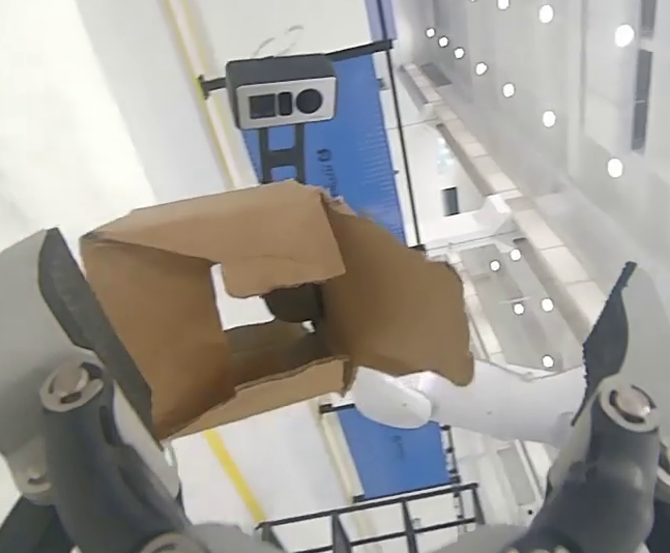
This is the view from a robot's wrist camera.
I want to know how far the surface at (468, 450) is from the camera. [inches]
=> 204.9 in
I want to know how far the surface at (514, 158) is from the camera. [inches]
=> 287.0 in
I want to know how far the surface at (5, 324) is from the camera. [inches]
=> 3.4 in
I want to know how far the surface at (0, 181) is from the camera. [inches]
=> 15.3 in
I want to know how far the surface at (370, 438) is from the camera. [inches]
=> 171.3 in
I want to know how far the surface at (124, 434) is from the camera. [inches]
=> 3.1 in
